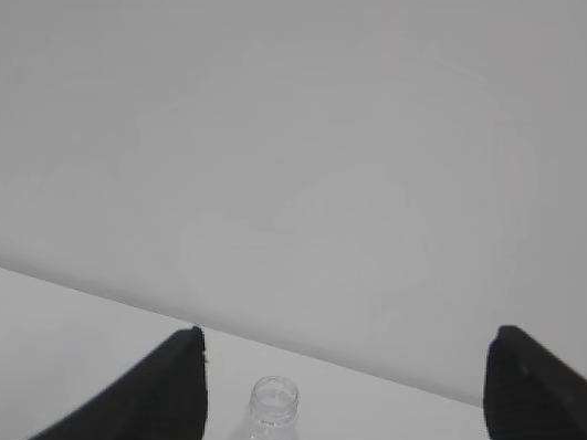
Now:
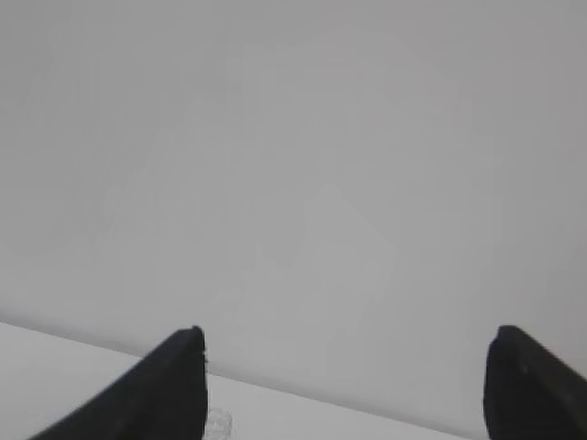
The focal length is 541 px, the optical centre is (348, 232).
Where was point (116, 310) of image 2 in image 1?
[158, 267]
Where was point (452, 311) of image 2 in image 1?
[565, 274]
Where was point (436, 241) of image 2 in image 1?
[550, 182]
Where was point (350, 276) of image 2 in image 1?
[435, 229]
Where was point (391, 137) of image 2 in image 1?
[501, 40]
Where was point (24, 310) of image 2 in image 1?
[58, 265]
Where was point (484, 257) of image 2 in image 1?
out of view
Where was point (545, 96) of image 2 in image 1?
out of view
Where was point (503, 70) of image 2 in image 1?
out of view
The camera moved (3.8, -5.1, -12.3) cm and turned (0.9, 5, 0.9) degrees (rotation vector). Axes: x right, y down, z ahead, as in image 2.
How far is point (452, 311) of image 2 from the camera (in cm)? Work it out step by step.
Same point in image 1: (565, 274)
Lens distortion: small
Without the rotation = (565, 274) rotated by (-0.9, -5, -0.9) degrees = (513, 278)
Disparity in x = 513 - 452 = 61 px
Pixels from centre = 513 - 348 = 165 px
Depth = (focal length × move right - pixels from centre × move ahead) / disparity = (541 × 3.8 - 165 × (-12.3)) / 61 = (2055.8 - (-2029.5)) / 61 = 4085.3 / 61 = 67.0 cm
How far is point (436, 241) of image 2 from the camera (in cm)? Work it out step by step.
Same point in image 1: (550, 182)
Lens distortion: small
Without the rotation = (550, 182) rotated by (-0.9, -5, -0.9) degrees = (497, 189)
Disparity in x = 497 - 436 = 61 px
Pixels from centre = 497 - 348 = 149 px
Depth = (focal length × move right - pixels from centre × move ahead) / disparity = (541 × 3.8 - 149 × (-12.3)) / 61 = (2055.8 - (-1832.7)) / 61 = 3888.5 / 61 = 63.7 cm
